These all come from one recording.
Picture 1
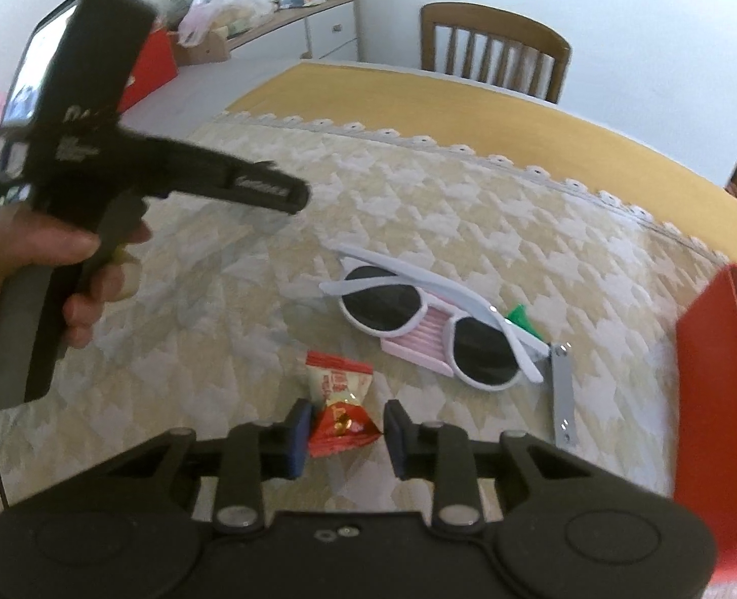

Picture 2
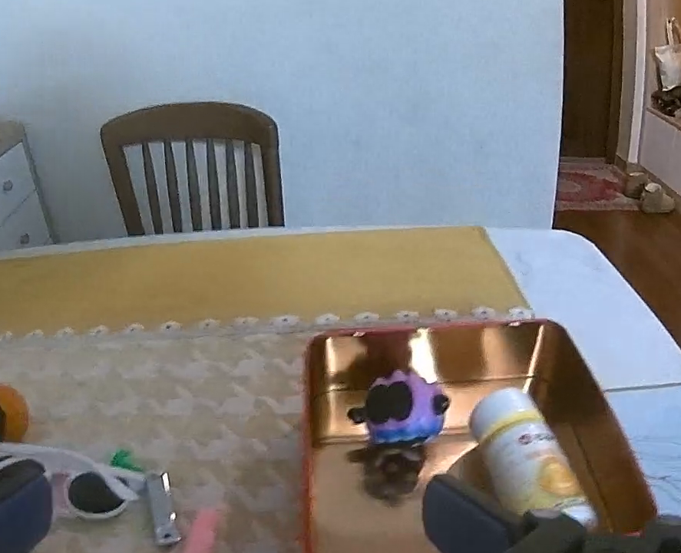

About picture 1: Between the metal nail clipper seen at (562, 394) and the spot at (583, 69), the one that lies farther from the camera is the spot at (583, 69).
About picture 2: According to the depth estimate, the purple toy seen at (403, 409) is 0.33 m from the camera.
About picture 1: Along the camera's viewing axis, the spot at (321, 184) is 0.28 m out.
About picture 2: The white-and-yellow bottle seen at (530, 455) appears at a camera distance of 0.29 m.
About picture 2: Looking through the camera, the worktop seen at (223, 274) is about 0.57 m away.
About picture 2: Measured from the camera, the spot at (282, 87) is 1.22 m away.
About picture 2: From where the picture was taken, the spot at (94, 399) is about 0.42 m away.
